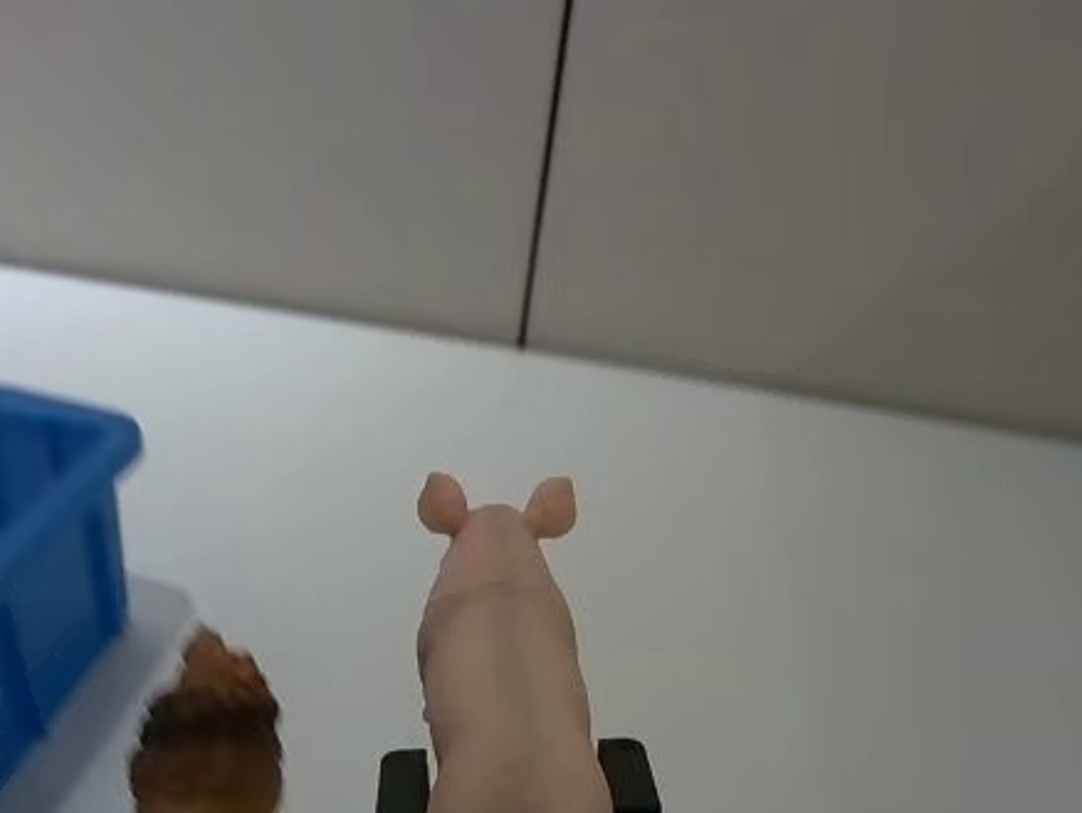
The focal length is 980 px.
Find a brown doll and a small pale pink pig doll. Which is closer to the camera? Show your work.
Brown doll: at (206, 762), depth ~ 20.8 cm
Small pale pink pig doll: at (520, 804), depth ~ 15.1 cm
Depths: 15.1 < 20.8
Answer: small pale pink pig doll
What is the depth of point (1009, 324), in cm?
48.4
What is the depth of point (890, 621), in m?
0.369
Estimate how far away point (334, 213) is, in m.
0.512
